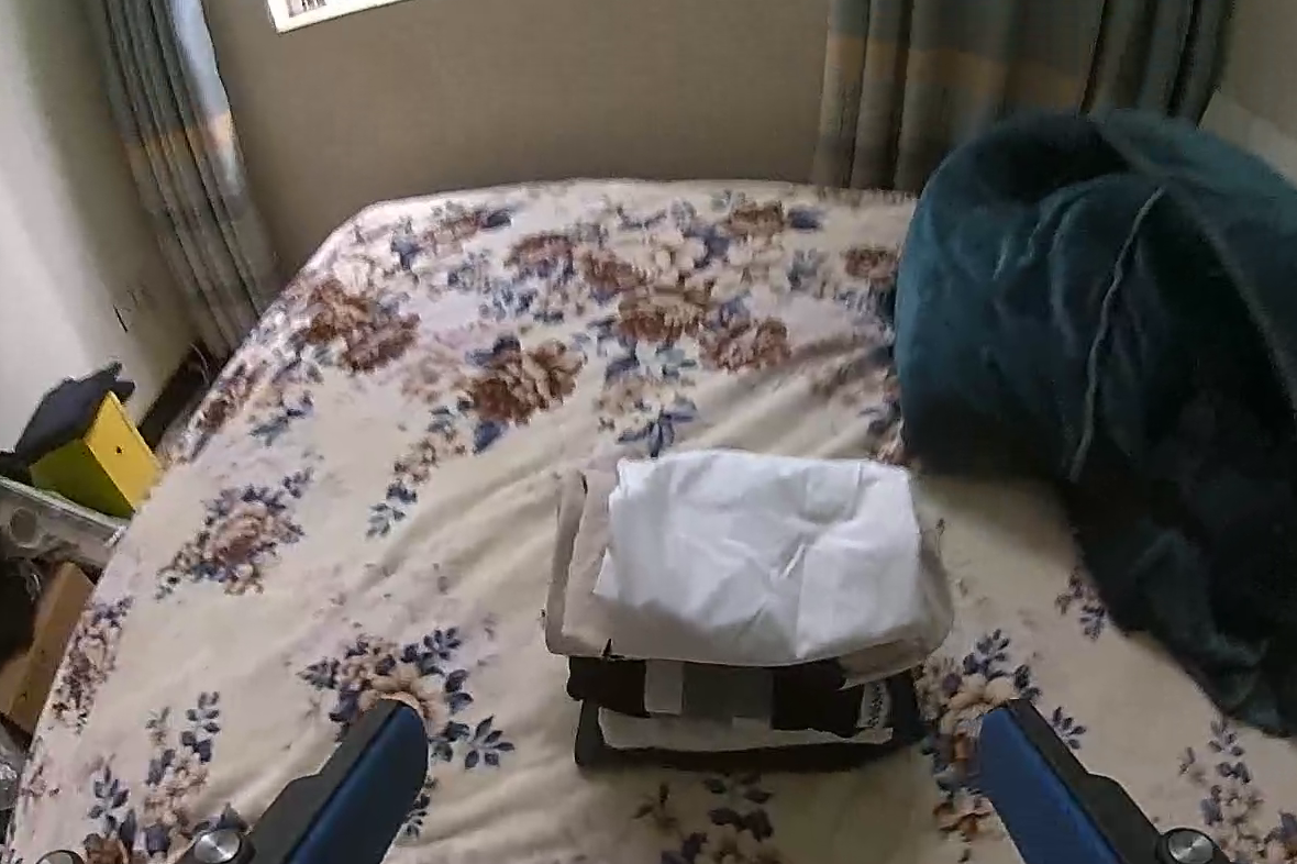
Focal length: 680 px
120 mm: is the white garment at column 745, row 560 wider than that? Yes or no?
Yes
